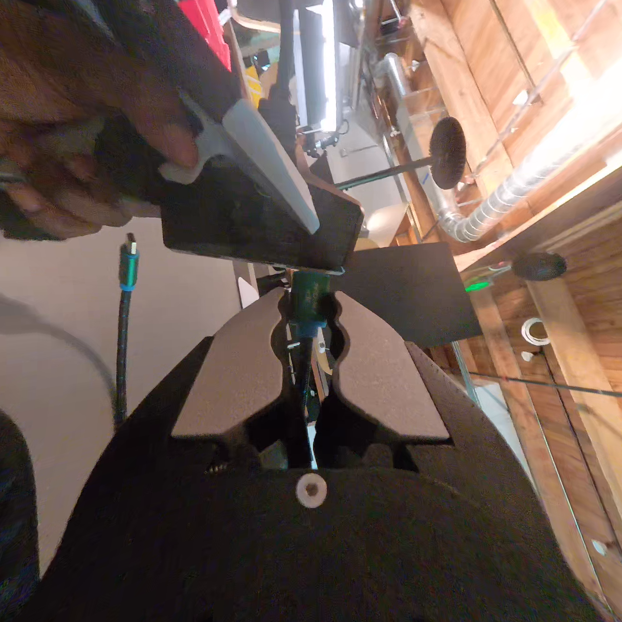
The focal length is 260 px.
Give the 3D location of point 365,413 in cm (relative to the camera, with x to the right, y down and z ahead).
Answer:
(1.4, 2.7, 6.8)

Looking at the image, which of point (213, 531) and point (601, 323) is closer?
point (213, 531)

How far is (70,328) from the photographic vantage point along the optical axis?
195mm

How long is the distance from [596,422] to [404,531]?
390.3cm

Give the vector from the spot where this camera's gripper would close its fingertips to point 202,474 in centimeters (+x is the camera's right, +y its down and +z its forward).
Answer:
(-2.3, 4.3, -8.9)

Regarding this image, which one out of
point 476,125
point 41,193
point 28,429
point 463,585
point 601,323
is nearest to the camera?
point 463,585

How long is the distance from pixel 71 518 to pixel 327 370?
57.4cm

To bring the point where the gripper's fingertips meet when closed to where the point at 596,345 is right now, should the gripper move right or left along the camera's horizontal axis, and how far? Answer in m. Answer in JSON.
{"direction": "right", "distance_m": 2.880}

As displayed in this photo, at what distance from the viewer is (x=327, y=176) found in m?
2.042

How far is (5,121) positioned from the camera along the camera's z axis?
102 millimetres

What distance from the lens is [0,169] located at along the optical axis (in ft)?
0.355

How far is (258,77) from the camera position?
256.6cm

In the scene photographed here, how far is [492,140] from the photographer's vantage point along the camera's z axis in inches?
122.96

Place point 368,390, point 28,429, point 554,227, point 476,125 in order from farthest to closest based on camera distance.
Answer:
point 476,125
point 554,227
point 28,429
point 368,390

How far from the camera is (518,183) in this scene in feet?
6.834

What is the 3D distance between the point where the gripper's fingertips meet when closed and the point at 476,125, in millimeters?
4285

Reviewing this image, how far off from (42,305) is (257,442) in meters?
0.206

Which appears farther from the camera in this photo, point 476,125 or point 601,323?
point 476,125

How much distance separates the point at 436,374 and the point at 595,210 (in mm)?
2623

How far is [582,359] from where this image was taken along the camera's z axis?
2.658m

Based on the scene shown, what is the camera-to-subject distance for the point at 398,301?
68.1cm

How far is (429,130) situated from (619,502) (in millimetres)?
4540

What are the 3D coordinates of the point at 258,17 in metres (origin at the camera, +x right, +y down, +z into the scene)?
(-0.169, -0.946, 0.840)

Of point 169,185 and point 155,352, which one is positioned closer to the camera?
point 169,185

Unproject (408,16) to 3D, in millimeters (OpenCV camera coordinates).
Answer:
(1308, -3953, 3505)

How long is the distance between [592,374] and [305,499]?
387.7cm

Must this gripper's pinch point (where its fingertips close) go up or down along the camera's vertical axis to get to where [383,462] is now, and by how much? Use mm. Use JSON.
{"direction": "down", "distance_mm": 42}
